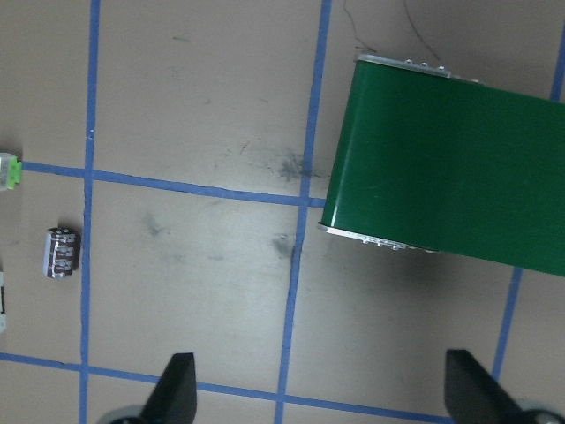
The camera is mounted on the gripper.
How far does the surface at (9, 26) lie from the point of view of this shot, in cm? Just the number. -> 43.7
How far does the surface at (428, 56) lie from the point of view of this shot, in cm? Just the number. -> 41.7
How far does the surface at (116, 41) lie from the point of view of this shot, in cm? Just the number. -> 43.3
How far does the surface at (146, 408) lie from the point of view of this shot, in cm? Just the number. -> 11.2
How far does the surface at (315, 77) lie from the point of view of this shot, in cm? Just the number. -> 42.6
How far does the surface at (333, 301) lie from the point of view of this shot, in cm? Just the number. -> 46.4
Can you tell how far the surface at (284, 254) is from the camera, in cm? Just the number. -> 45.9
